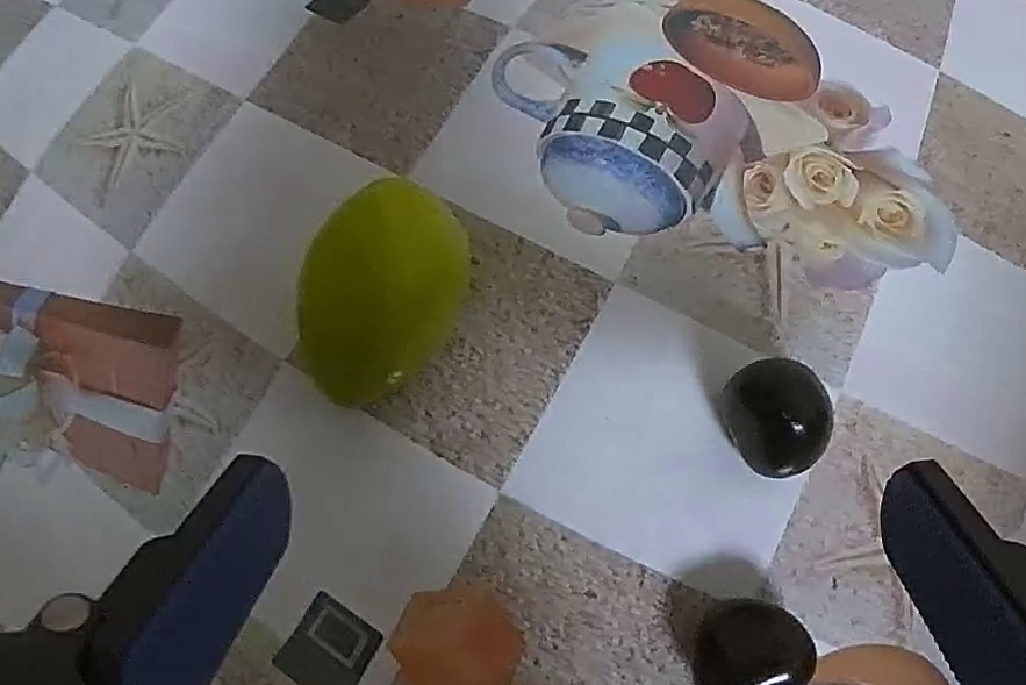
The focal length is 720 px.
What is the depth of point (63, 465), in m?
0.160
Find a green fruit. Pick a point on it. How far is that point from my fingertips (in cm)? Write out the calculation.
Where the fingertips would meet: at (578, 438), depth ≈ 13.1 cm
Green fruit: at (382, 285), depth ≈ 15.2 cm
Forward = object depth - fingertip depth = 15.2 - 13.1 = 2.1 cm
Right of the fingertips ≈ -4.3 cm
Down from the fingertips ≈ -2.7 cm
Straight-line distance = √(forward² + right² + down²) = √(2.1² + (-4.3)² + (-2.7)²) = 5.5 cm
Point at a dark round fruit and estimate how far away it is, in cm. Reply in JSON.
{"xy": [776, 406], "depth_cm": 15.3}
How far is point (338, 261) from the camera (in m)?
0.154
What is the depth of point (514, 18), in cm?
22.4
